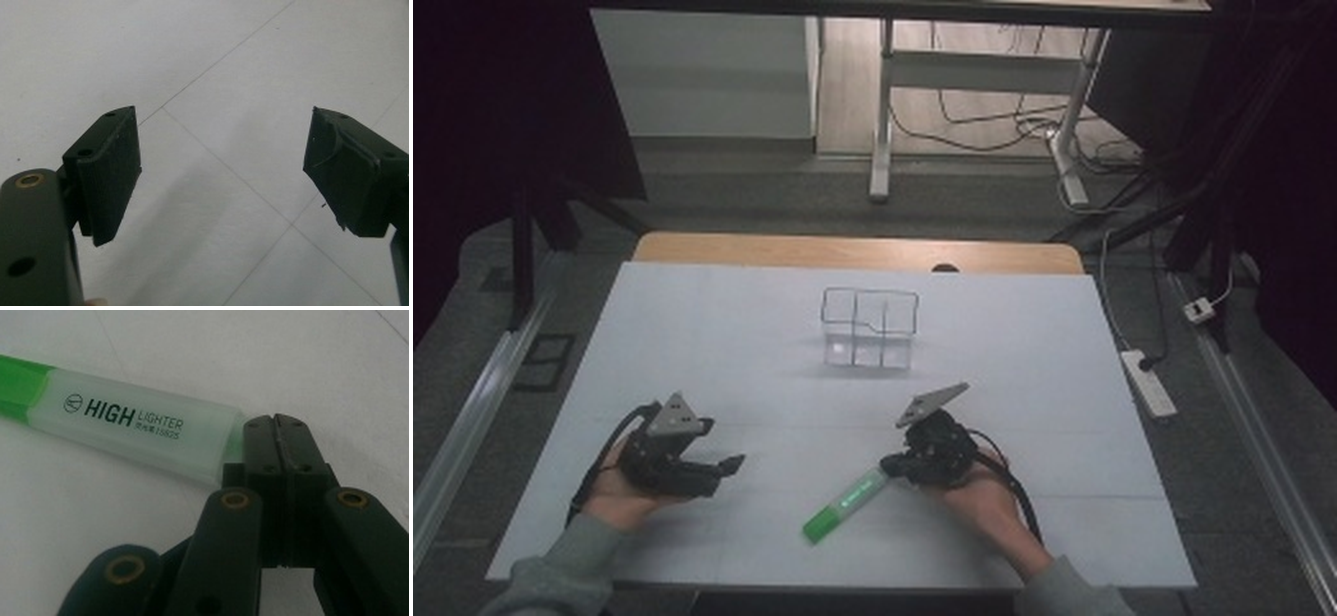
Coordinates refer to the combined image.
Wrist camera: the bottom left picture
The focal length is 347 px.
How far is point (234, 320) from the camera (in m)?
0.136
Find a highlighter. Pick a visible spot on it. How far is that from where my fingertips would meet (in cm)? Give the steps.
Where the fingertips would meet: pixel (268, 444), depth ≈ 11.2 cm
Highlighter: pixel (104, 420), depth ≈ 11.9 cm
Ahead = object depth − fingertip depth = 11.9 − 11.2 = 0.7 cm
Right of the fingertips ≈ -5.6 cm
Down from the fingertips ≈ -0.8 cm
Total distance = √(ahead² + right² + down²) = √(0.7² + (-5.6)² + (-0.8)²) = 5.7 cm
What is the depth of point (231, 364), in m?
0.129
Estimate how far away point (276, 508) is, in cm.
7.5
